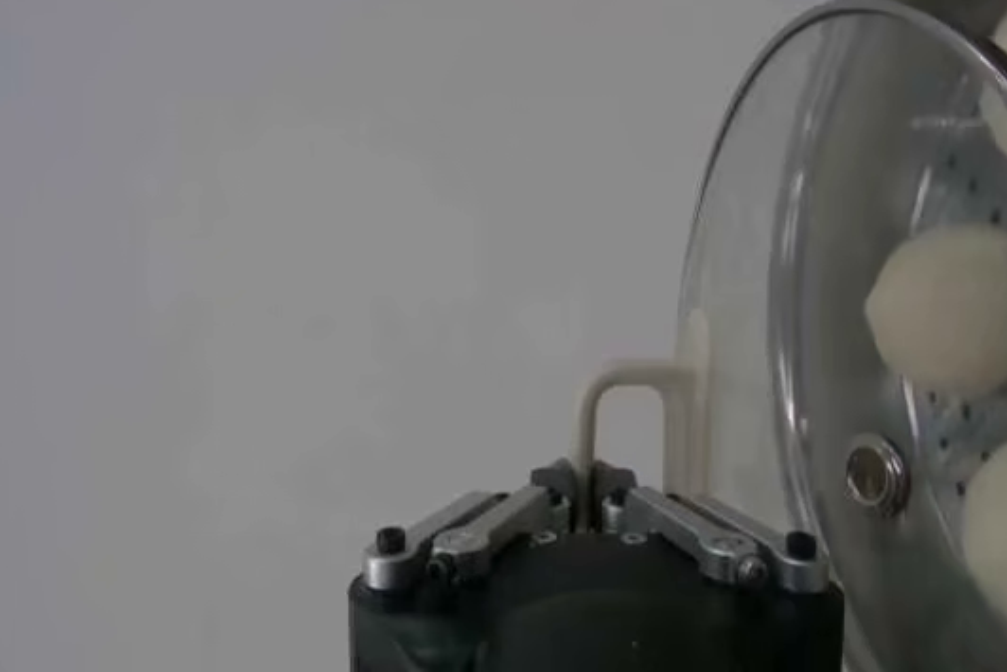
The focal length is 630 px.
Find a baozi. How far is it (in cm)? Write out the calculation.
Location: (953, 309)
Edge pixels: (923, 234), (989, 393)
Apparent size = sqrt((989 - 923)**2 + (393 - 234)**2) = 172 px
Actual size ~ 6.8 cm
Distance from the camera = focal length * actual size / apparent size = 630 * 6.8 / 172 = 24.9 cm
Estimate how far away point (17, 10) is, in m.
0.502
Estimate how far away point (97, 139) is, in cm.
51.1
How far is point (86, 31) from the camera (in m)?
0.504
